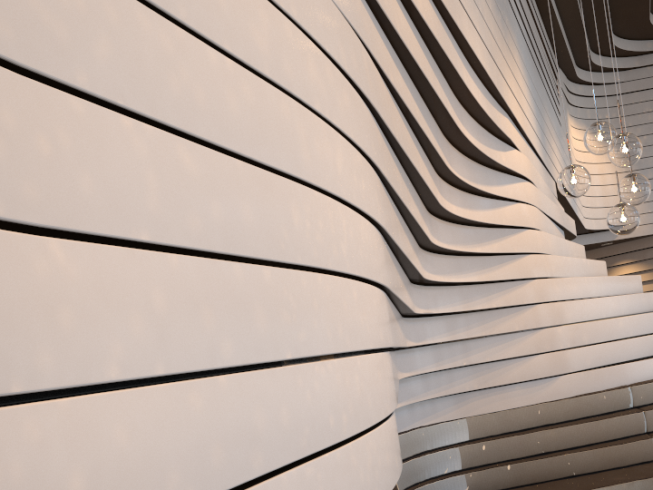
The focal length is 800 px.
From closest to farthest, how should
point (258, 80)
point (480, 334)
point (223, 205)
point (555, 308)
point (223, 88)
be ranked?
1. point (223, 205)
2. point (223, 88)
3. point (258, 80)
4. point (480, 334)
5. point (555, 308)

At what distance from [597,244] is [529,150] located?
777 centimetres

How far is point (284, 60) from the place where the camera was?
67.0 inches

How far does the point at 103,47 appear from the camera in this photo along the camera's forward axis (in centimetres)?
110

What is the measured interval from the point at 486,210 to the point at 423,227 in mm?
1447

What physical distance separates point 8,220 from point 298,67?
3.34 ft

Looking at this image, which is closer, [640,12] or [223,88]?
[223,88]

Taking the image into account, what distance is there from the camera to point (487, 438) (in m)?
5.39

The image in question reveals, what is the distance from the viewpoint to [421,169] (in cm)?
357

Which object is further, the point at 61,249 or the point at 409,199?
the point at 409,199

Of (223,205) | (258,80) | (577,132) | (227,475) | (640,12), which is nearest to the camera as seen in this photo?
(227,475)

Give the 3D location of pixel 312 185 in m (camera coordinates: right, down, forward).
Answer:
(-0.03, -0.12, 1.76)

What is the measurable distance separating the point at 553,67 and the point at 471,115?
6.88 metres

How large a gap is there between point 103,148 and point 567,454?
4987 millimetres

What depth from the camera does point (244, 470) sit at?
1202 millimetres

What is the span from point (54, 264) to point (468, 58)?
3736 mm

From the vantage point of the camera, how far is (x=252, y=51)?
1555 mm

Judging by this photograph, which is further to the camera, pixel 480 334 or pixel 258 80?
pixel 480 334

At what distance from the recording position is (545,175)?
7280 millimetres

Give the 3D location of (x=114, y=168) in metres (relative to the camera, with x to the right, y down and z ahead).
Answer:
(-0.27, -0.09, 1.06)

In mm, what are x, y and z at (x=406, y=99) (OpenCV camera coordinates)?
(308, -545, 3154)

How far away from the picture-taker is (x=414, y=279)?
14.7ft

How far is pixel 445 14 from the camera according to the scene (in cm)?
377
